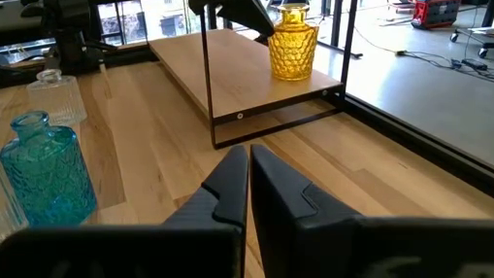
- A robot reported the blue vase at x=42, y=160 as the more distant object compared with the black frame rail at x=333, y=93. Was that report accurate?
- No
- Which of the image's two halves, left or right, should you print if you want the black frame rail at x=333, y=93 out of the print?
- Left
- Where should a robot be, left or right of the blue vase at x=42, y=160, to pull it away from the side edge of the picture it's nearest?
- Right
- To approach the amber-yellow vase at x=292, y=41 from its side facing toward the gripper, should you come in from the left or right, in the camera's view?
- Left
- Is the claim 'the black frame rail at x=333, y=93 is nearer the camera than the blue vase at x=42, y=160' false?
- Yes
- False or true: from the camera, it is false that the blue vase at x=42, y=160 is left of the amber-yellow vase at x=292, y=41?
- False
